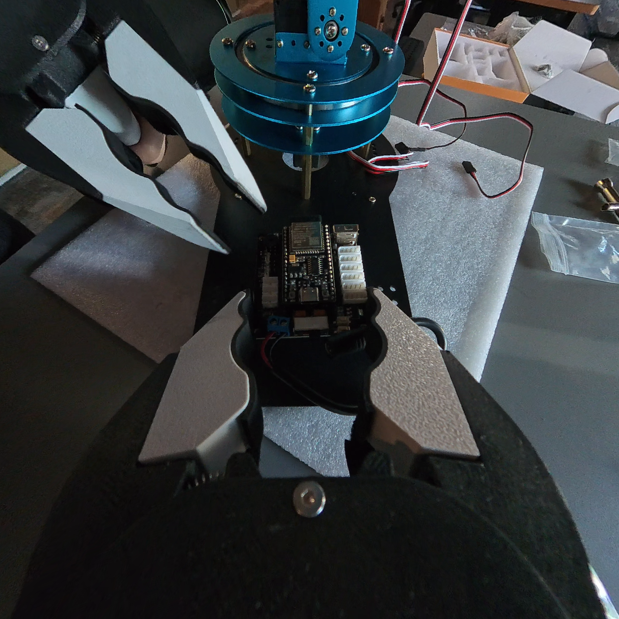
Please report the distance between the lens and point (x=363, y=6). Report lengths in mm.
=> 2411 mm
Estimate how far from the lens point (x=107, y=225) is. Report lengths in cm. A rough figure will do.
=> 20 cm
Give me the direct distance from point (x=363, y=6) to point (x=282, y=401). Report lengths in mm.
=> 3604 mm
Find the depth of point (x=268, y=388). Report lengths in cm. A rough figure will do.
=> 14 cm
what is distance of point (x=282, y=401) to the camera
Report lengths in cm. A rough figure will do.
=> 14 cm
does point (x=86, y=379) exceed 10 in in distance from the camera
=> no
